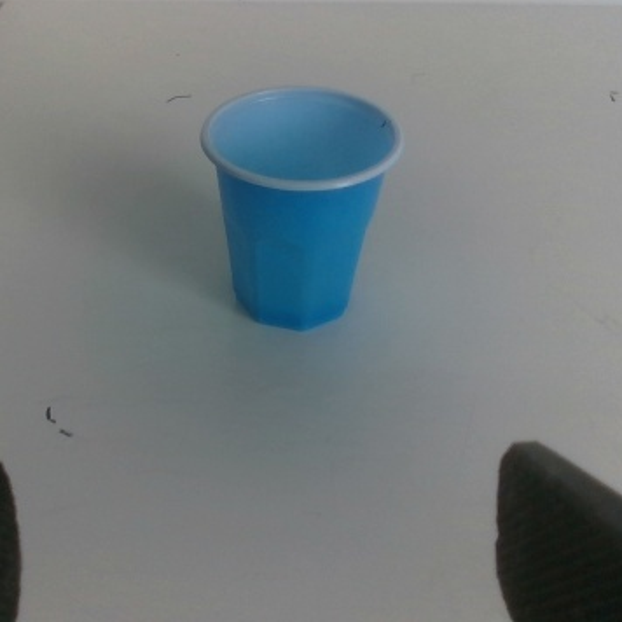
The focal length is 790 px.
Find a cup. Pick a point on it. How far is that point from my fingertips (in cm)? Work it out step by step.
Where the fingertips would meet: pixel (271, 501), depth: about 11.9 cm
Cup: pixel (301, 201), depth: about 26.9 cm
Forward = object depth - fingertip depth = 26.9 - 11.9 = 15.0 cm
Right of the fingertips: about 1.5 cm
Down from the fingertips: about -6.6 cm
Distance = sqrt(forward^2 + right^2 + down^2) = sqrt(15.0^2 + 1.5^2 + (-6.6)^2) = 16.5 cm
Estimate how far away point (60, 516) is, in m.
0.256
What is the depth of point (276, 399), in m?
0.294
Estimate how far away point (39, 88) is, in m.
0.499
